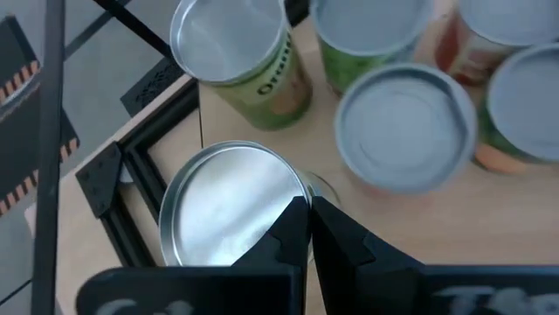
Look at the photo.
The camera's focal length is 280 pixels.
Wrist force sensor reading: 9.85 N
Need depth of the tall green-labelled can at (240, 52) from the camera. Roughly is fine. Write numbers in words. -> Sixteen centimetres.
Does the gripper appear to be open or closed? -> The gripper appears to be closed, as its fingertips meet.
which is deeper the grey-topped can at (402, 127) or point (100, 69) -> Point (100, 69).
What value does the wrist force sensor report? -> The wrist force sensor reports 9.85 N.
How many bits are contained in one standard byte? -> Eight bits
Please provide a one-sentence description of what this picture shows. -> The picture shows several metal-topped cans standing on a light wooden surface, viewed from above with dark gripper fingers in the foreground.
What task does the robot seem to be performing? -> The robot appears to be handling or arranging items on a surface, although the exact task is not certain.
